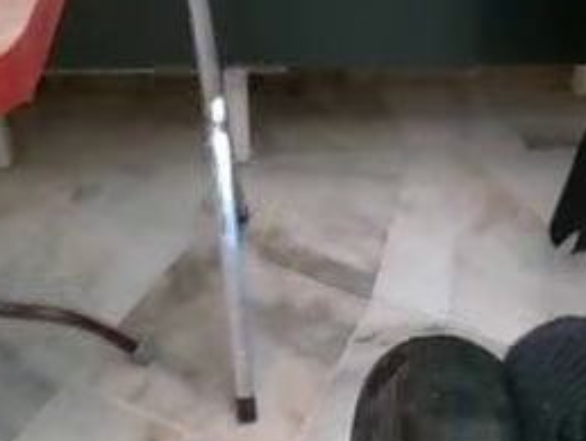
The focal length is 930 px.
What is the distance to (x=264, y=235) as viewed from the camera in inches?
54.17

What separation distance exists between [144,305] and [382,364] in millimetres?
1171

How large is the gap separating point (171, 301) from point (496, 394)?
1.194 meters

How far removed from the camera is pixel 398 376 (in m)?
0.086

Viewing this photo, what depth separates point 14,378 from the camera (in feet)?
3.758

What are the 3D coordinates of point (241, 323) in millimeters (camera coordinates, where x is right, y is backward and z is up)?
(-57, -1073, -120)

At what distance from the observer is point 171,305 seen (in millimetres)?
1246

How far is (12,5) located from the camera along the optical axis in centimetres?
35.0

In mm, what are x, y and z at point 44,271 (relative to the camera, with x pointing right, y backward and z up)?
(-327, -1300, -72)

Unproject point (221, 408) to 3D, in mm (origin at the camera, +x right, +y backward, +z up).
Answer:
(-83, -1102, -223)

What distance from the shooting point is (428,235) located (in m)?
1.368

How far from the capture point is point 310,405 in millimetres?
1103

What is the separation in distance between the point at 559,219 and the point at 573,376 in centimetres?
120.9

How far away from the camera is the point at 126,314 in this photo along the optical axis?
122.9 cm

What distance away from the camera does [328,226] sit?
4.555 feet
